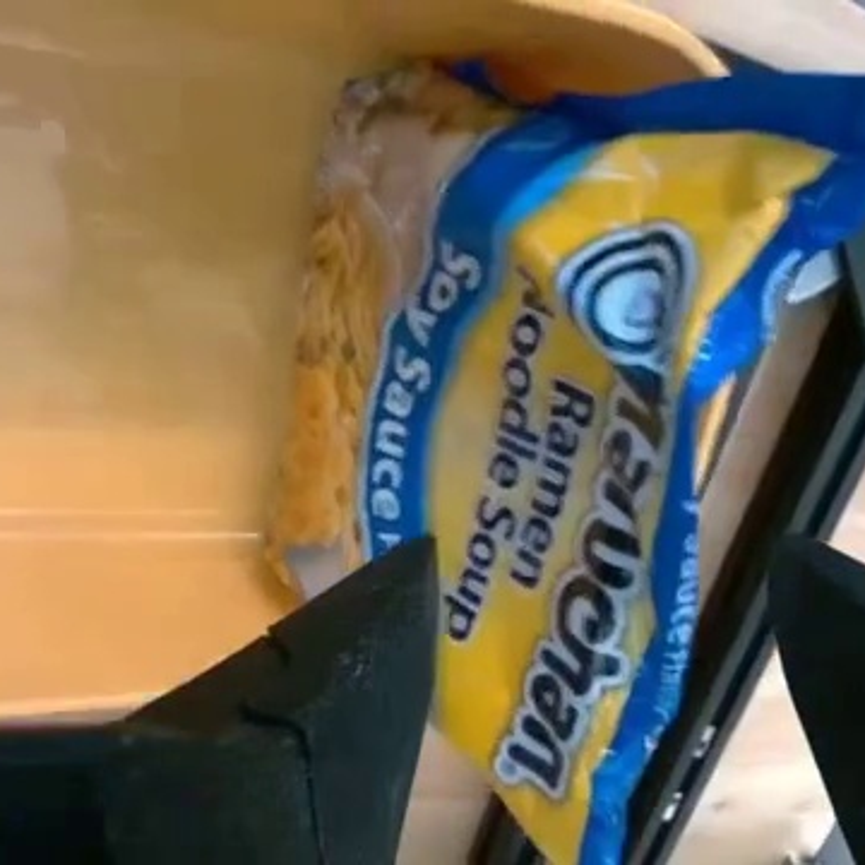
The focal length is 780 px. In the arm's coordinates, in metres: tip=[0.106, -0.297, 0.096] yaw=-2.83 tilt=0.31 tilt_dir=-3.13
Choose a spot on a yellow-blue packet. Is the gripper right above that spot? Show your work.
Yellow-blue packet: pixel (585, 520)
Going straight down, the gripper lands at: (613, 561)
Error right in the picture ≈ -0.002 m
Error up in the picture ≈ 0.002 m
Picture right, in the arm's axes = (cos(yaw), sin(yaw)) = (cos(-2.83), sin(-2.83)) = (-0.952, -0.307)
Picture up, in the arm's axes = (-sin(yaw), cos(yaw)) = (0.307, -0.952)
Move = error right × picture right + error up × picture up = -0.002 × (-0.952, -0.307) + 0.002 × (0.307, -0.952) = (0.003, -0.001) m
Target = tip + move = (0.106, -0.297) + (0.003, -0.001) = (0.109, -0.298) m
Length of the move = √(0.003² + (-0.001)²) = 0.003 m
Lined up (within 0.02 m)? 0.003 < 0.02, so yes
